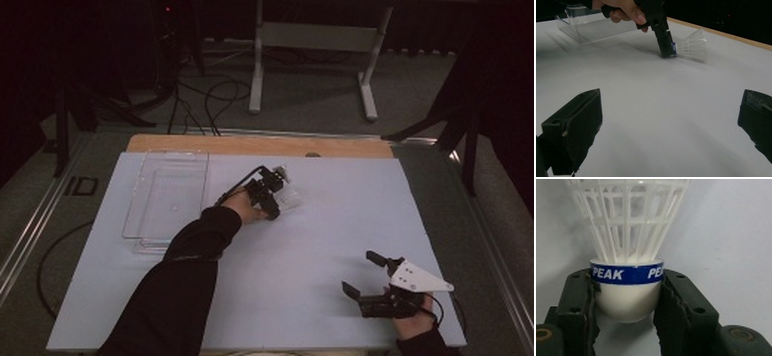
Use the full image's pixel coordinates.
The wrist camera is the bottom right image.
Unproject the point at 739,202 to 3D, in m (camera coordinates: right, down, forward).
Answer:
(0.035, -0.027, 0.124)

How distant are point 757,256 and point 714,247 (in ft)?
0.07

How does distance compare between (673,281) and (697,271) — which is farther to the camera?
(697,271)

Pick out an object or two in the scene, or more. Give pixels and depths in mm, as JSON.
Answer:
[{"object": "white plastic shuttlecock", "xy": [629, 203], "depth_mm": 79}]

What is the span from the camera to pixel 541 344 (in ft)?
0.20

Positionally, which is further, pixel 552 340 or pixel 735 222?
pixel 735 222

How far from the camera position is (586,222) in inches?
3.28

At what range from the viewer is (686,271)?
0.12m

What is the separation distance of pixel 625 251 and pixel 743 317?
0.07m

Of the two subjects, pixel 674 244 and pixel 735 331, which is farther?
pixel 674 244

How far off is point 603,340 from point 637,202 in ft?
0.19

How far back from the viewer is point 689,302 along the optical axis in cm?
7.9

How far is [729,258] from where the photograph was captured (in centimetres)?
12.2

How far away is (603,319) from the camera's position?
0.350ft

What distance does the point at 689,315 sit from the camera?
7.4 centimetres

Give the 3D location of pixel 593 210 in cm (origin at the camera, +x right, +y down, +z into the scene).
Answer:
(-1.9, -1.8, 8.2)

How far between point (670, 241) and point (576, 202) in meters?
0.05

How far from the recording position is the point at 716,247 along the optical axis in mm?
120
